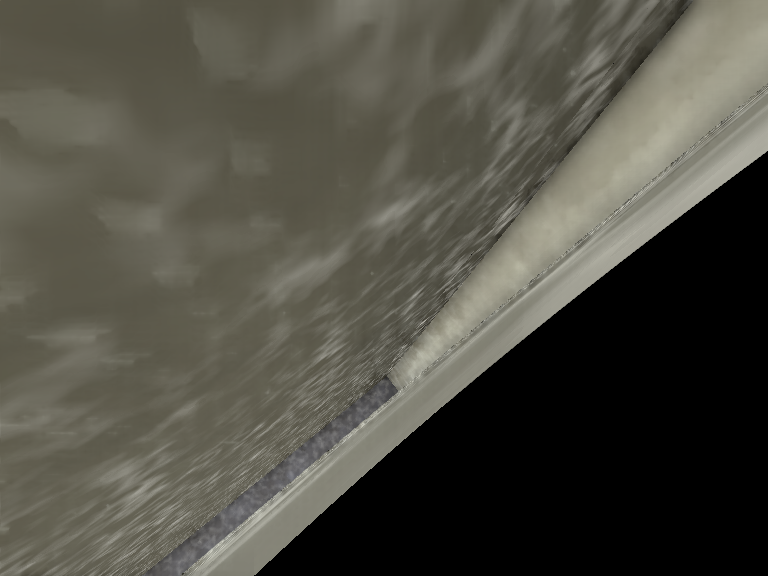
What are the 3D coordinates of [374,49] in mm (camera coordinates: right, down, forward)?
(-3, -87, 149)

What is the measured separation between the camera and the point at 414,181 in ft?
0.901

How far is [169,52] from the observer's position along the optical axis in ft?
0.332

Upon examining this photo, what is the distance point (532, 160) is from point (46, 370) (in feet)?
1.494

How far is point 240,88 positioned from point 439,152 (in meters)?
0.163

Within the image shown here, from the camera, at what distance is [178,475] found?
53.5 centimetres

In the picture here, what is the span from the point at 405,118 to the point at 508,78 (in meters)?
0.087

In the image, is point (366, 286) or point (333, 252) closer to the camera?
point (333, 252)

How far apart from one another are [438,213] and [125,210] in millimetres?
280

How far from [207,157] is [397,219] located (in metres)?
0.189

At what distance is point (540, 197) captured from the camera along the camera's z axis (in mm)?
655

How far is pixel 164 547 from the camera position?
1.331m

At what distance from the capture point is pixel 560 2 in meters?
0.213

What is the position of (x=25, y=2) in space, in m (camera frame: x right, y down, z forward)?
(-0.067, -0.053, 0.077)

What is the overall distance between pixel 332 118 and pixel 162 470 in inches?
17.83

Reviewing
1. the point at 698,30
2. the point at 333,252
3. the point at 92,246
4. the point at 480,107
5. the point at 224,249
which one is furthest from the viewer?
the point at 698,30

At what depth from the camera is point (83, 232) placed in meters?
0.127

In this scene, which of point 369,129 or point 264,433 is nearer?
point 369,129

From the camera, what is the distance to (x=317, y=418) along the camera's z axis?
4.345 ft

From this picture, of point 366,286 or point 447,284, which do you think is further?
point 447,284

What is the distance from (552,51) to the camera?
10.10 inches

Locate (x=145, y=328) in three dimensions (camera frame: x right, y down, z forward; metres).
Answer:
(-0.114, 0.019, 0.195)

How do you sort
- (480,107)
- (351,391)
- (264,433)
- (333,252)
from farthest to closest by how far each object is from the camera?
1. (351,391)
2. (264,433)
3. (333,252)
4. (480,107)
